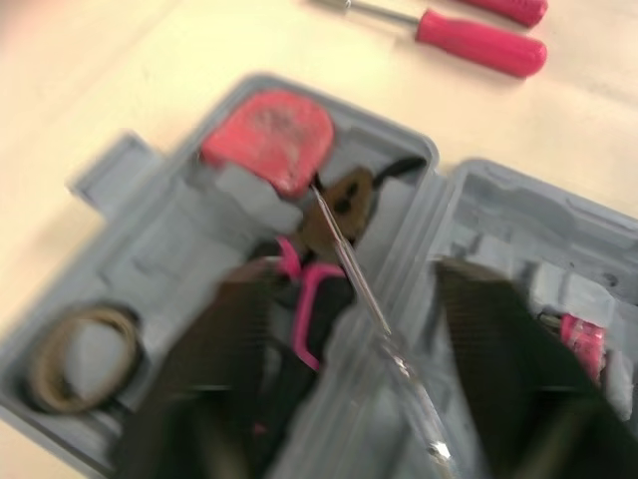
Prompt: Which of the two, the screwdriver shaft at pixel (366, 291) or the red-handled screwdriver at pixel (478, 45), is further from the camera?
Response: the red-handled screwdriver

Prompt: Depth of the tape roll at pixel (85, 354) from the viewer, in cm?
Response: 15.4 cm

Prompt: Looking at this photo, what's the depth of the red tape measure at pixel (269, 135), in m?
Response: 0.199 m

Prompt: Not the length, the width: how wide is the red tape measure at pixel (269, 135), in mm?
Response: 55 mm

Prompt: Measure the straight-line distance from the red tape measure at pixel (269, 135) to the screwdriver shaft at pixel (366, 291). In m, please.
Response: 0.094 m

